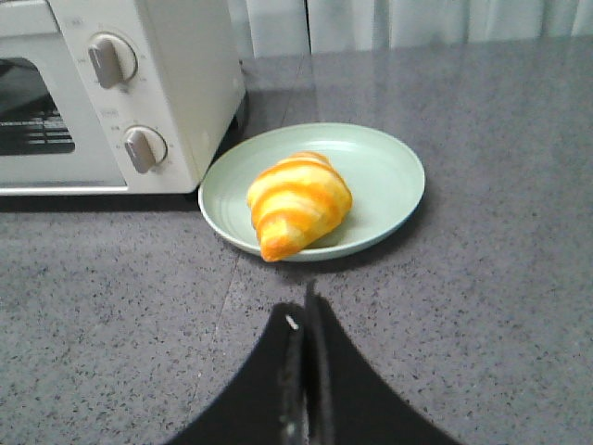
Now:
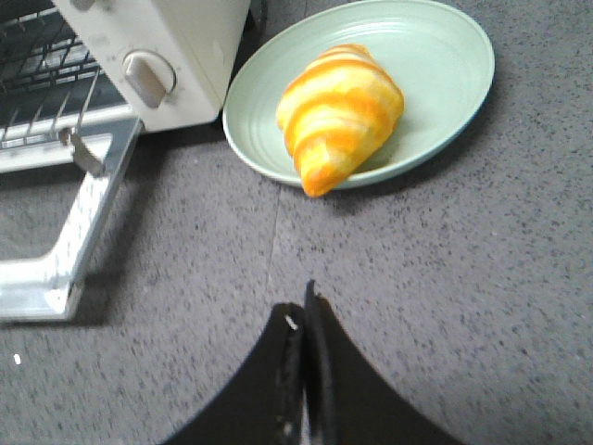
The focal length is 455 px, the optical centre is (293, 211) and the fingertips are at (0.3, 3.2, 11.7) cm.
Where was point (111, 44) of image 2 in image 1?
[119, 117]
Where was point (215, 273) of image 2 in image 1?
[166, 320]
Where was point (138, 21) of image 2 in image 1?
[147, 104]
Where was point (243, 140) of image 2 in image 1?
[213, 211]
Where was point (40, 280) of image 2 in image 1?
out of view
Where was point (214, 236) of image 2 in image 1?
[171, 288]
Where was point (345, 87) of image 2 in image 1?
[308, 181]
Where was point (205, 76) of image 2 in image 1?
[191, 156]
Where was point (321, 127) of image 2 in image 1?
[284, 207]
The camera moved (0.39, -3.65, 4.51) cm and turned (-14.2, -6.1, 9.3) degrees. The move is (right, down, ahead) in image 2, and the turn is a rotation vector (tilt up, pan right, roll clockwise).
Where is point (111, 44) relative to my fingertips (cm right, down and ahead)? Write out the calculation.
In image 1: (119, 117)
Lens distortion: small
Without the rotation = (119, 117) rotated by (14.2, 6.1, -9.3) degrees = (139, 25)
Parallax in x = 139 - 111 = 28 px
Pixels from centre = 139 - 293 = -154 px
Depth = (focal length * move right - pixels from centre * move ahead) / parallax = (455 * 0.39 - (-154) * 4.51) / 28 = (177.45 - (-694.54)) / 28 = 871.99 / 28 = 31.1 cm
Right of the camera: about -12.3 cm
Down from the camera: about -11.3 cm
Offset = (right, down, depth) - fingertips = (-12.3, -11.3, 31.1) - (0.3, 3.2, 11.7) = (-12.6, -14.5, 19.4) cm
Between the fingers? no
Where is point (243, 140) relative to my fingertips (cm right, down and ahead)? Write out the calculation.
In image 1: (213, 211)
Lens distortion: small
Without the rotation = (213, 211) rotated by (14.2, 6.1, -9.3) degrees = (252, 106)
Parallax in y = 106 - 140 = -34 px
Pixels from centre = 106 - 211 = -105 px
Depth = (focal length * move down - pixels from centre * move ahead) / parallax = (455 * (-3.65) - (-105) * 4.51) / (-34) = (-1660.75 - (-473.55)) / (-34) = -1187.2 / (-34) = 34.9 cm
Right of the camera = (x - centre x) * depth / focal length = (243 - 293) * 34.9 / 455 = -3.8 cm
Down from the camera = (y - centre y) * depth / focal length = (140 - 211) * 34.9 / 455 = -5.4 cm
Offset = (right, down, depth) - fingertips = (-3.8, -5.4, 34.9) - (0.3, 3.2, 11.7) = (-4.1, -8.6, 23.2) cm
Between the fingers? no
